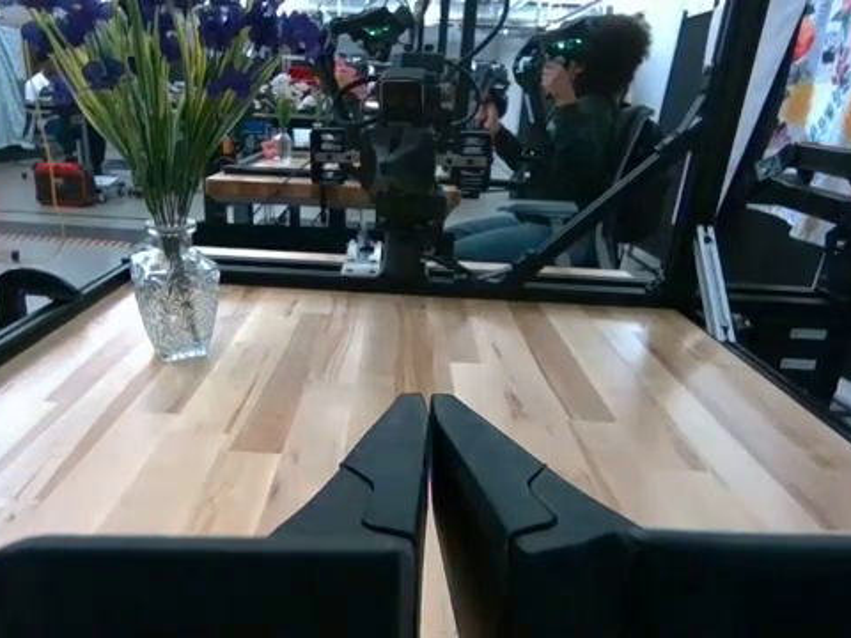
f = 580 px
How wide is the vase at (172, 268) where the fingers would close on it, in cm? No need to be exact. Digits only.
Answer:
7
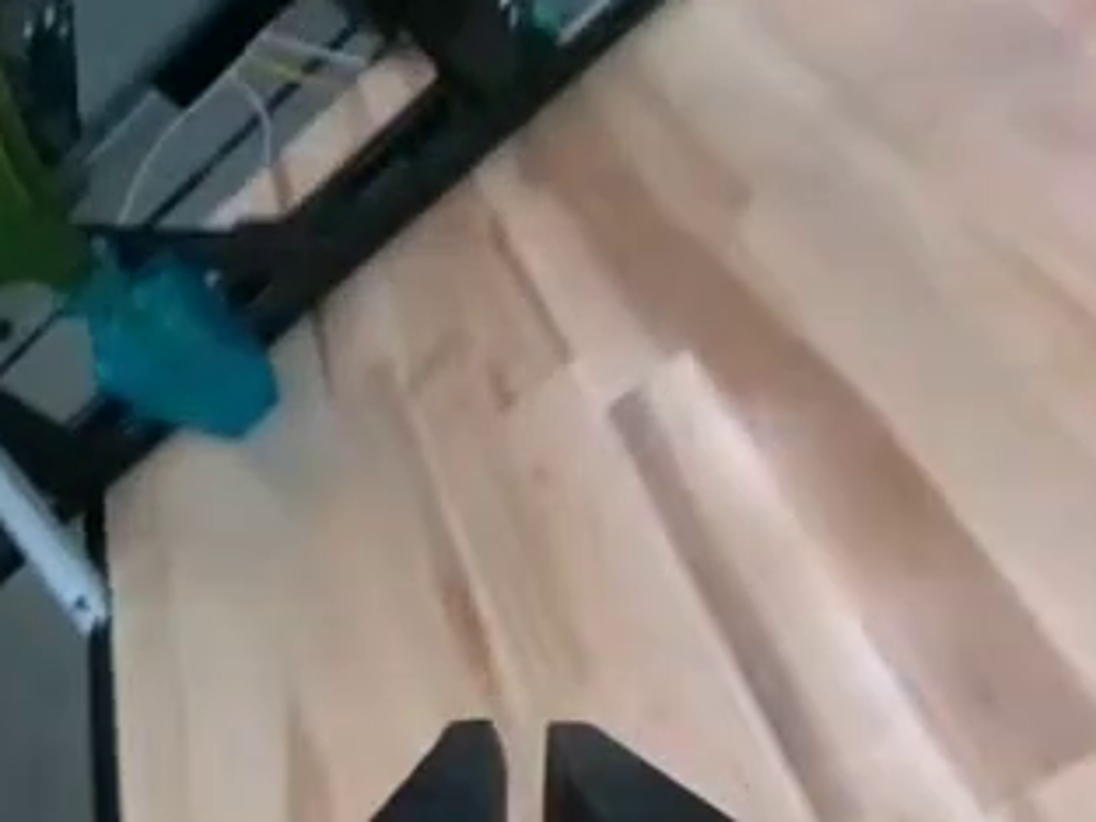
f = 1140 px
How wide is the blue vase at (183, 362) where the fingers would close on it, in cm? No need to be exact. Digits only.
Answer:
8
